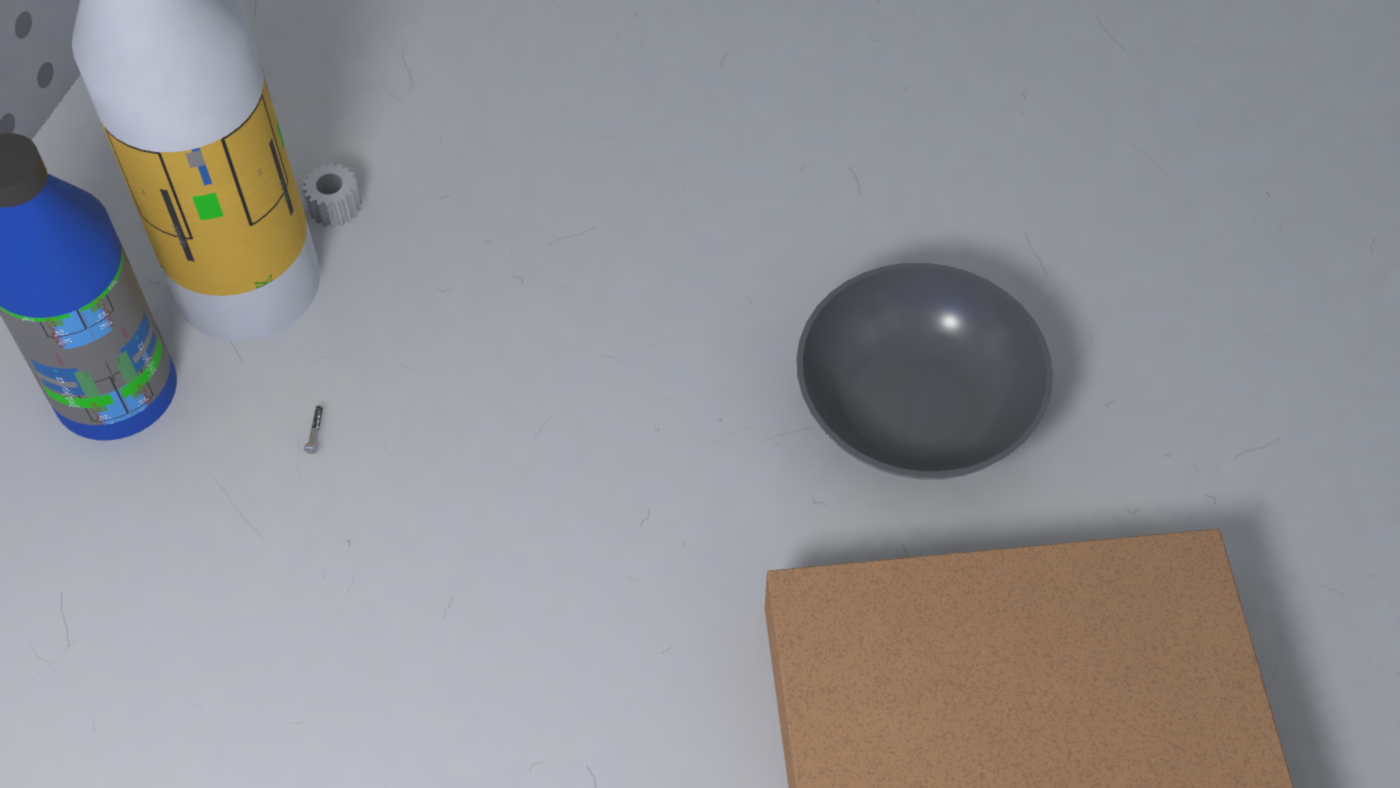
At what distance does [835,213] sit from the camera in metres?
1.000

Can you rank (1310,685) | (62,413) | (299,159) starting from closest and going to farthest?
1. (1310,685)
2. (62,413)
3. (299,159)

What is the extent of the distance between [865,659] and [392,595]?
8.92 inches

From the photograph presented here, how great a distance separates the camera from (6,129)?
1323mm

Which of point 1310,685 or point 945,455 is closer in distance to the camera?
point 1310,685

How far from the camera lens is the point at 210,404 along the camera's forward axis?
0.936 metres

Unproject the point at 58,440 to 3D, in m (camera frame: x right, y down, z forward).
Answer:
(-0.317, 0.023, 0.925)

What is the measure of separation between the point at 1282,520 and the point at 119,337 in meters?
0.558

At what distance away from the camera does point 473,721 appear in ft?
2.774

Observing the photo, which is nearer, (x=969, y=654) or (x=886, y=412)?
(x=969, y=654)

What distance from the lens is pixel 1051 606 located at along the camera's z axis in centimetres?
83.0

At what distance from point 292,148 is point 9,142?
0.791 feet

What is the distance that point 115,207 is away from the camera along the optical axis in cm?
100.3

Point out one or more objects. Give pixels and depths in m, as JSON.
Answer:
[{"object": "bolt", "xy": [314, 432], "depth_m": 0.921}, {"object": "bottle", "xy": [76, 303], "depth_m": 0.834}]

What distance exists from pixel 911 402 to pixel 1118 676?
18.4 cm

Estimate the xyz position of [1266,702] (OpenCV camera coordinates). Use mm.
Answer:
(244, 133, 806)

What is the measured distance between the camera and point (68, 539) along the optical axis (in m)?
0.895

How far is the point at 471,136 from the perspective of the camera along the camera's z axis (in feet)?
3.375
